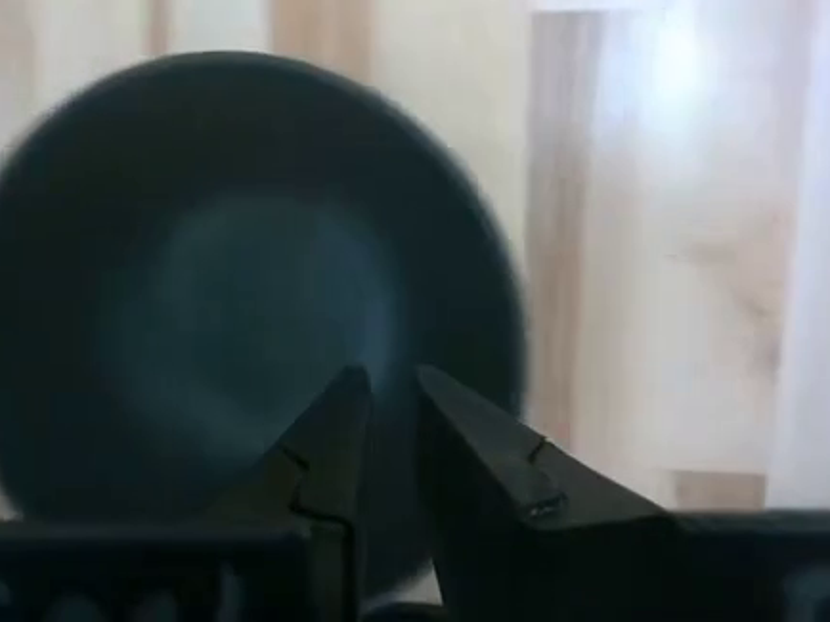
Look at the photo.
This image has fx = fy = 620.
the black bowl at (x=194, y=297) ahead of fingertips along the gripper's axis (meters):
0.086
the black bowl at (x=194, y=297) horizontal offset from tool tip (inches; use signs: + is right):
-2.1
